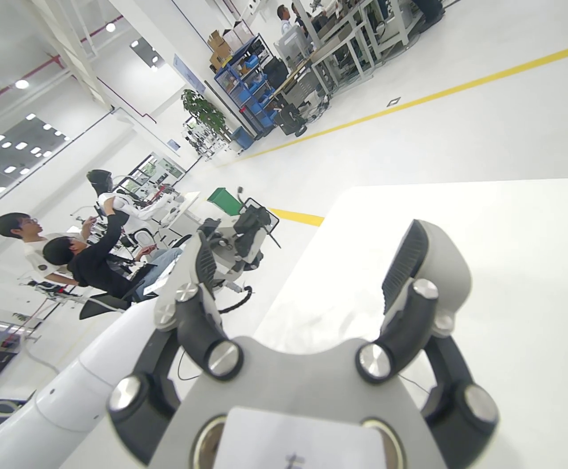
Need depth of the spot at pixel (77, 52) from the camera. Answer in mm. 4259 millimetres
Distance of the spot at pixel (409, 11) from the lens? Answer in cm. 276.7 centimetres
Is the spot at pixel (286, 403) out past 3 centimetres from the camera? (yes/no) yes
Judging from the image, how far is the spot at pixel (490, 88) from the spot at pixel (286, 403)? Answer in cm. 224.6 centimetres
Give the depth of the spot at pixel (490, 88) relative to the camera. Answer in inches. 57.8 inches
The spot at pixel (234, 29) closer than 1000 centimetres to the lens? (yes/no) yes
